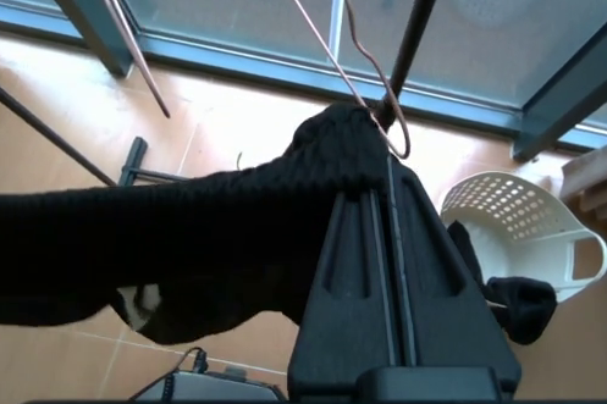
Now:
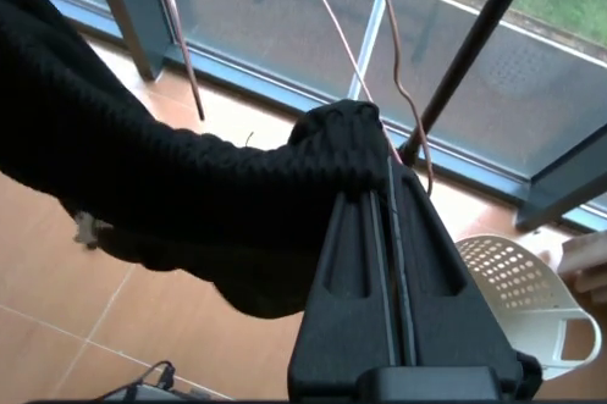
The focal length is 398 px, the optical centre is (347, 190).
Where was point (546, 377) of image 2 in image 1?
[560, 299]
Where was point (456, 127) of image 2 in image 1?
[437, 68]
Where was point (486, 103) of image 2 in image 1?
[465, 38]
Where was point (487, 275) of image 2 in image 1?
[492, 211]
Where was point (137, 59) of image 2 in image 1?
[103, 57]
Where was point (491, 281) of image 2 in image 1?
[496, 216]
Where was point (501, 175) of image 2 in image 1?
[491, 109]
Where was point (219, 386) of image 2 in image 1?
[252, 360]
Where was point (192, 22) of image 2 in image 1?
[150, 9]
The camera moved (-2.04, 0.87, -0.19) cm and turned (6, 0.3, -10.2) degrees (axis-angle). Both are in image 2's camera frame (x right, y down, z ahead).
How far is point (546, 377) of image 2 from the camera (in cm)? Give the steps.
Match in image 1: (560, 299)
Lens distortion: small
Without the rotation = (560, 299) rotated by (-6, -0.3, 10.2) degrees = (539, 383)
Disparity in x = 539 - 546 = -7 px, too small to triangulate
Depth by eye ≈ 99.2 cm
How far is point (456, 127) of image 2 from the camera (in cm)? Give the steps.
Match in image 1: (437, 68)
Lens distortion: small
Without the rotation = (437, 68) rotated by (-6, -0.3, 10.2) degrees = (449, 129)
Disparity in x = 449 - 456 = -7 px, too small to triangulate
Depth by eye ≈ 141.3 cm
